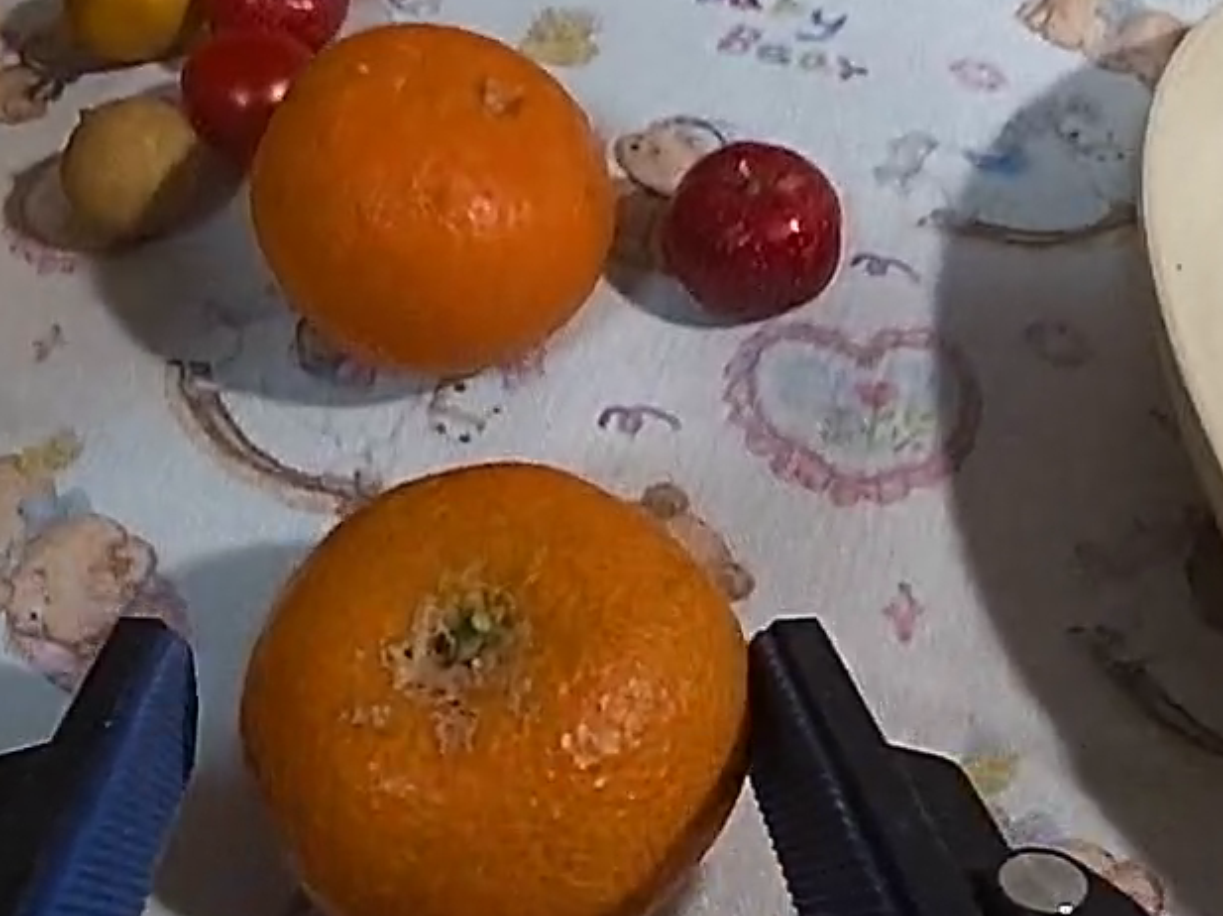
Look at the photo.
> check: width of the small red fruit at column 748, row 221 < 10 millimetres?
no
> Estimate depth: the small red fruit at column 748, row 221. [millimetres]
Around 167 millimetres.
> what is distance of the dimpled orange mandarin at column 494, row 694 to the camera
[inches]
Roughly 4.0 inches.
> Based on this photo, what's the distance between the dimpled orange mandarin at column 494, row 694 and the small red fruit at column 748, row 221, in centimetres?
It's about 8.9 centimetres.
